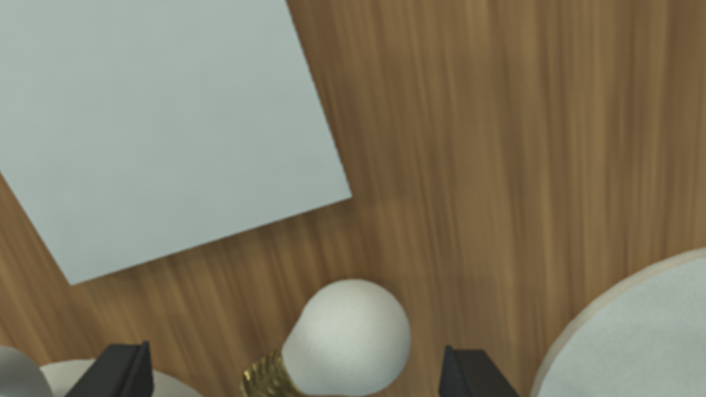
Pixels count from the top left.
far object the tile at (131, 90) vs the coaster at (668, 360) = coaster
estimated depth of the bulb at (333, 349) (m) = 0.123
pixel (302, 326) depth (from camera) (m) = 0.131
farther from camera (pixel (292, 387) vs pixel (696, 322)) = pixel (696, 322)
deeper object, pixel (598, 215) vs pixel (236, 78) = pixel (598, 215)
